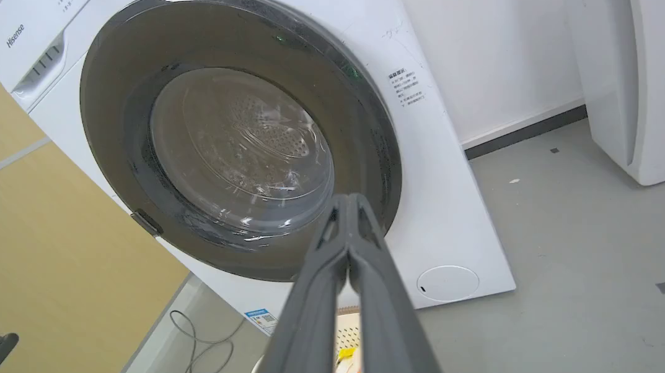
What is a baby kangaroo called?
A joey
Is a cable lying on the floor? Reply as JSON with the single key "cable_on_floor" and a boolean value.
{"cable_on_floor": true}
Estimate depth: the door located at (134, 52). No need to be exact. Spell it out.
Thirty-eight centimetres.
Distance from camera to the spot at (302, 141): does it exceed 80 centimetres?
No.
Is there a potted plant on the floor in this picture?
No, there isn't.
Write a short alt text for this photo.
A tilted view of a white front-loading washing machine with a dark round door, seen past a grey gripper.
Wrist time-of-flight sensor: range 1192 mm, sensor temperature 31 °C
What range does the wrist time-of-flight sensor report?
The sensor reports a range of 1192 mm.
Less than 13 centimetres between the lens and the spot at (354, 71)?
No.
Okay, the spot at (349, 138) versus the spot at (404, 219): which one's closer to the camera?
The spot at (349, 138).
